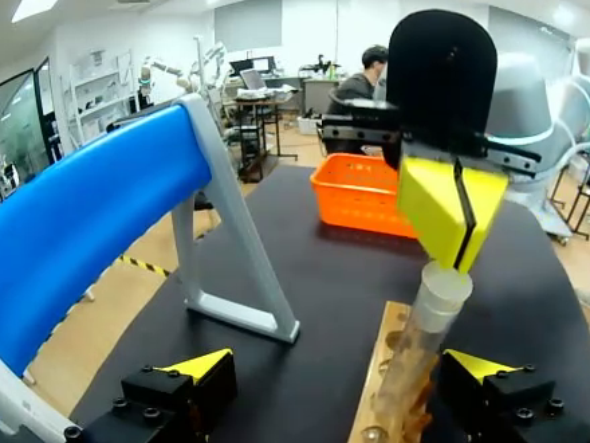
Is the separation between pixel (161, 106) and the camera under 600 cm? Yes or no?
yes
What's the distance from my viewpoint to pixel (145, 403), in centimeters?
6.1 cm
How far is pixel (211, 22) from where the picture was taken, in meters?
5.037 m
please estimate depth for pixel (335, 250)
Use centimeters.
45.9 cm
